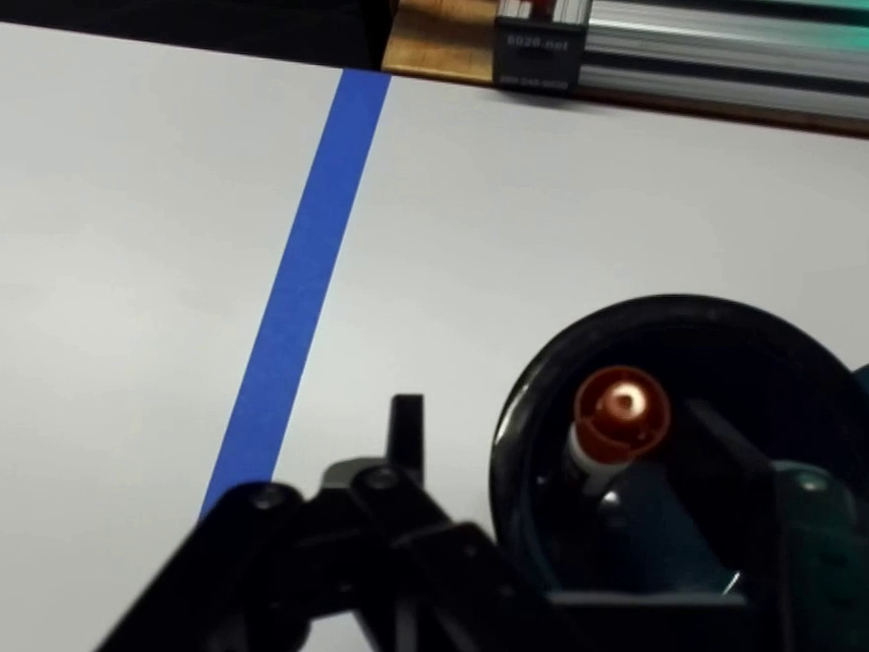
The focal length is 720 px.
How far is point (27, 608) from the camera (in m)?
0.273
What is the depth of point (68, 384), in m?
0.302
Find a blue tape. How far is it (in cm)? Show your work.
Pixel: (303, 278)
Edge pixels: (273, 288), (321, 303)
Size in pixels = sqrt((321 - 273)^2 + (303 - 288)^2) = 50 px
Physical size ≈ 2.2 cm
Distance = focal length * physical size / size in pixels = 720 * 2.2 / 50 = 31.7 cm
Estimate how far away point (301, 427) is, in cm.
28.7
